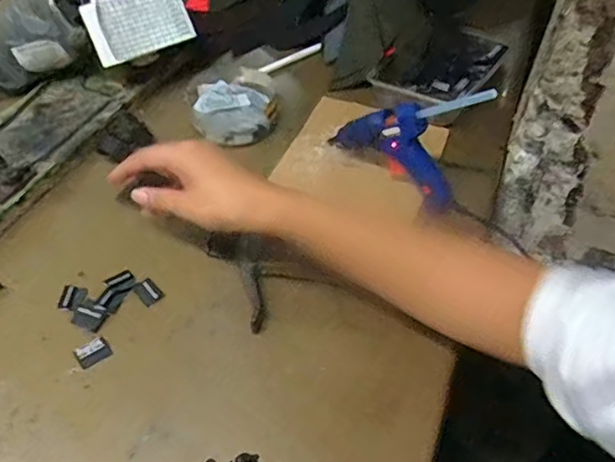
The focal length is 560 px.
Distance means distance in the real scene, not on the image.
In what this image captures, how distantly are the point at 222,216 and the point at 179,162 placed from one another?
52 mm

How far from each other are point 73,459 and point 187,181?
213mm

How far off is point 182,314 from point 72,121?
0.277 meters

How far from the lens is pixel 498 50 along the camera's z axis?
2.305 ft

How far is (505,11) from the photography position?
1.020 meters

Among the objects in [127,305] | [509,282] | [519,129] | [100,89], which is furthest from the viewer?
[100,89]

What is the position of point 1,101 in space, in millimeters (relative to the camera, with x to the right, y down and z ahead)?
(-350, -148, 663)

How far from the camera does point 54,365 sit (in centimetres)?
43.8

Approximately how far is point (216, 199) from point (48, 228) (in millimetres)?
208

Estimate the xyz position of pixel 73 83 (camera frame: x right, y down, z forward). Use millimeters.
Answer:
(-267, -168, 660)

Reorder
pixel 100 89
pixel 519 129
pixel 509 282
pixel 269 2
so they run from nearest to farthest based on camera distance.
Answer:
pixel 509 282 → pixel 519 129 → pixel 100 89 → pixel 269 2

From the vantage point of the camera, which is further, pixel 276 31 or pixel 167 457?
pixel 276 31

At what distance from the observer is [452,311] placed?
0.398m

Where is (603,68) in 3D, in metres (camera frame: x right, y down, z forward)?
(0.227, -0.124, 0.427)

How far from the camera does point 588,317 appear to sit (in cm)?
32.6

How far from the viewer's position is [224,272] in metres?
0.504

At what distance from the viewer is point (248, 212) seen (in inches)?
16.46

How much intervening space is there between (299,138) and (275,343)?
0.251 m

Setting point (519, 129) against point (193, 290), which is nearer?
point (193, 290)

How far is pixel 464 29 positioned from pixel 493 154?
0.583 feet

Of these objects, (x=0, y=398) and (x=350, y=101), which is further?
(x=350, y=101)

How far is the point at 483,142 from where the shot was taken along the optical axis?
62.8cm

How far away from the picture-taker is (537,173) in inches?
22.77
